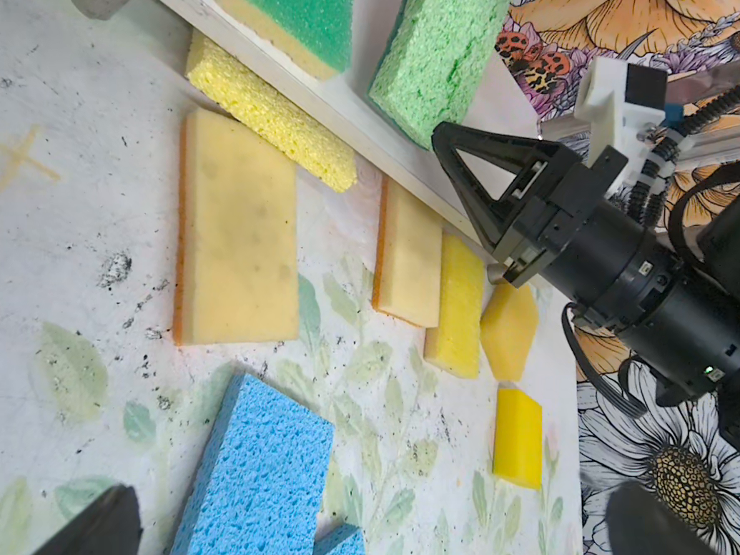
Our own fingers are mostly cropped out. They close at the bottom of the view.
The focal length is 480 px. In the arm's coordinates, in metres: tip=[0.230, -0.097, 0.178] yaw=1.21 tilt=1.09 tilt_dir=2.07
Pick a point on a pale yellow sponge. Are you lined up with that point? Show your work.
Pale yellow sponge: pixel (452, 340)
Going straight down, the gripper lands at: (38, 450)
Offset right in the image ≈ 0.312 m
Offset up in the image ≈ 0.058 m
Image right, in the arm's axes = (cos(yaw), sin(yaw)) = (cos(1.21), sin(1.21)) = (0.353, 0.936)
Image up, in the arm's axes = (-sin(yaw), cos(yaw)) = (-0.936, 0.353)
Move = offset right * image right + offset up * image up = 0.312 * (0.353, 0.936) + 0.058 * (-0.936, 0.353) = (0.056, 0.313) m
Goal = tip + move = (0.230, -0.097) + (0.056, 0.313) = (0.286, 0.216) m
Distance to move = sqrt(0.056^2 + 0.313^2) = 0.318 m
Lined up (within 0.02 m)? 0.318 >= 0.02, so no
